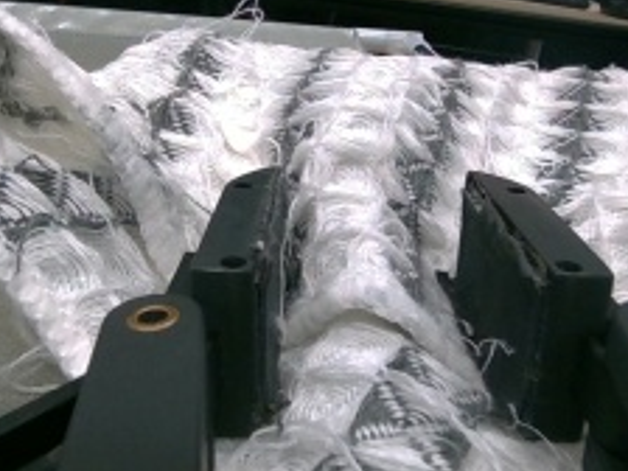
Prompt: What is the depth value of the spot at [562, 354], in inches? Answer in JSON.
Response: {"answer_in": 3.0}

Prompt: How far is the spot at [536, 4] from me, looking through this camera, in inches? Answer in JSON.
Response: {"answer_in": 46.5}

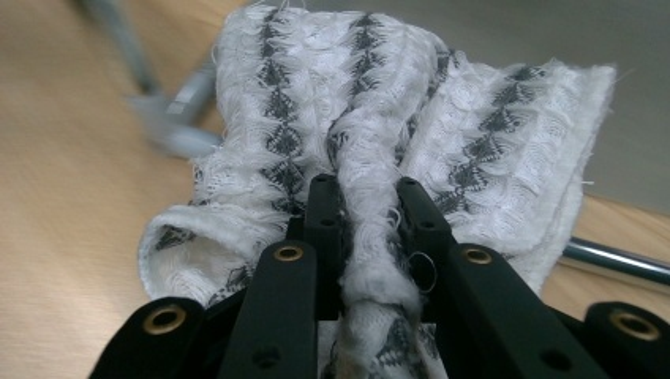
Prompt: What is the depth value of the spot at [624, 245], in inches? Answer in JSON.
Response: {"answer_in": 4.8}

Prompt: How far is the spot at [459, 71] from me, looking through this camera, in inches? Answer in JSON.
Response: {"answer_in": 4.8}

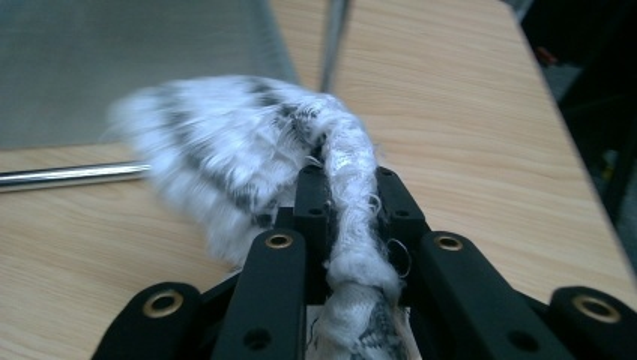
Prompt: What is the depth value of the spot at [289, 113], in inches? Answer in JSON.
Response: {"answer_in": 4.6}

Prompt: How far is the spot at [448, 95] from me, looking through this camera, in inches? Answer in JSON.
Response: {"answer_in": 10.8}

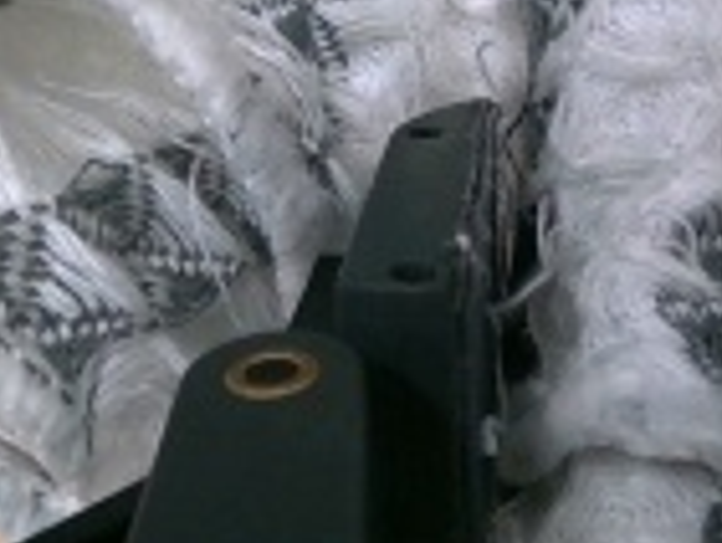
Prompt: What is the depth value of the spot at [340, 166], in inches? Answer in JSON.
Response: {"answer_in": 4.0}

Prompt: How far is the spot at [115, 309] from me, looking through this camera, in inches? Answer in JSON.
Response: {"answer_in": 3.7}

